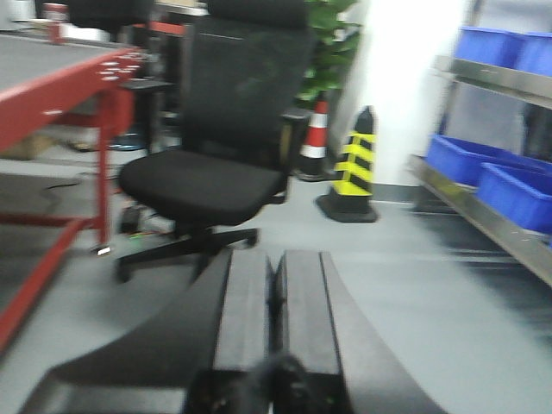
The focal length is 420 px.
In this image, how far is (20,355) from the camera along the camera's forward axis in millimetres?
1216

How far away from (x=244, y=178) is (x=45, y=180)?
147.3cm

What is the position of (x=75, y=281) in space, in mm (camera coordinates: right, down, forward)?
(-705, 347, 1587)

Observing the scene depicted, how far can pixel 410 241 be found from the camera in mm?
2225

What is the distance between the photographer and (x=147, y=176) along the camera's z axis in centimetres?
138.1

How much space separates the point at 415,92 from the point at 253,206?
5.286 feet

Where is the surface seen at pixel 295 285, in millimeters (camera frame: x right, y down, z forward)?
(7, 23, 99)

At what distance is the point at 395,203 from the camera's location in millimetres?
2688

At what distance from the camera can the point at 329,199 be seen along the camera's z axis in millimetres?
2451

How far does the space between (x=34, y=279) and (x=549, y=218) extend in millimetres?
1706

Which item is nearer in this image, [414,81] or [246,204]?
[246,204]

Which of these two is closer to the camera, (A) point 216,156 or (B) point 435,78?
(A) point 216,156

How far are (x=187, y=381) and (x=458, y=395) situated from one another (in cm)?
153.3

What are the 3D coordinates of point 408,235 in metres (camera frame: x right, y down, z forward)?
(0.761, 0.256, 2.284)

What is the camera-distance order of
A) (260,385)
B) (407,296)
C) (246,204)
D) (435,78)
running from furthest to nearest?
(435,78)
(407,296)
(246,204)
(260,385)

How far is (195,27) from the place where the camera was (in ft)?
5.483

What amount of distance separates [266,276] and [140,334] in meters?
0.033

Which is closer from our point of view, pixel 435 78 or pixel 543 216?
pixel 543 216

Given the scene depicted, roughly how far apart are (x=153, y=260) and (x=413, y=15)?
1.911 meters

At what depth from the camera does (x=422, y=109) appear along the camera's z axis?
2.535 meters

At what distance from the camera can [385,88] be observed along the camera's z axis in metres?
2.503

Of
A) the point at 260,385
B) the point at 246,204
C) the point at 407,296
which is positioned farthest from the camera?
the point at 407,296

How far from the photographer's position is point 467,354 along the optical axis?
59.18 inches
